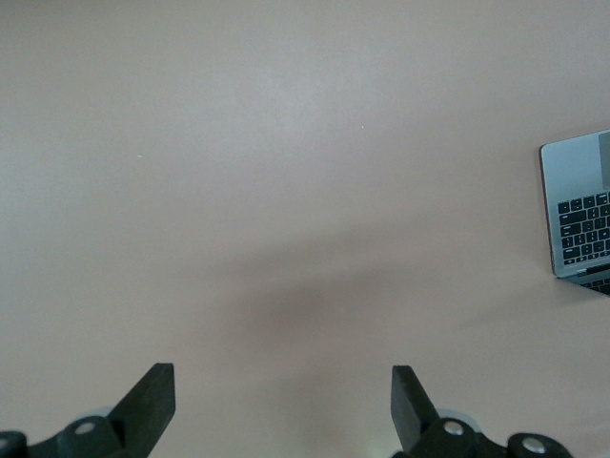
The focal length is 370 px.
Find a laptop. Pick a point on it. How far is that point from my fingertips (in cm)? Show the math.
Where the fingertips would meet: at (284, 372), depth: about 16.4 cm
Laptop: at (575, 164), depth: about 54.3 cm
Ahead = object depth - fingertip depth = 54.3 - 16.4 = 37.9 cm
Right of the fingertips: about 40.7 cm
Down from the fingertips: about -16.4 cm
Total distance = sqrt(ahead^2 + right^2 + down^2) = sqrt(37.9^2 + 40.7^2 + (-16.4)^2) = 58.0 cm
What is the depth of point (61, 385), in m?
0.61
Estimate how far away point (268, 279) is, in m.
0.58
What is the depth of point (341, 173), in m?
0.55
